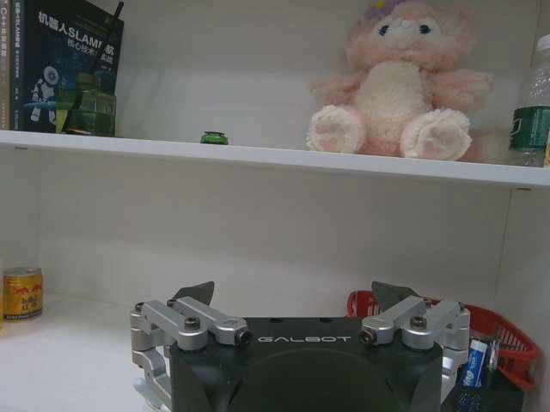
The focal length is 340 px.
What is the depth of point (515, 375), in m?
0.43
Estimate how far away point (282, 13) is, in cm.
62.1
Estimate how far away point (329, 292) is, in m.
0.65
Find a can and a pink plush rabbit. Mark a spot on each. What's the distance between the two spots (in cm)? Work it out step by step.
Can: pixel (23, 282), depth ≈ 62.5 cm
Pink plush rabbit: pixel (401, 105), depth ≈ 46.2 cm
Difference in the image plane ≈ 70.0 cm
Depth difference = 62.5 - 46.2 = 16.3 cm
Straight-line distance = √(difference in the image plane² + depth difference²) = √(70.0² + 16.3²) = 71.9 cm
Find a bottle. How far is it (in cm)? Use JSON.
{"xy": [529, 130], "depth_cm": 43.3}
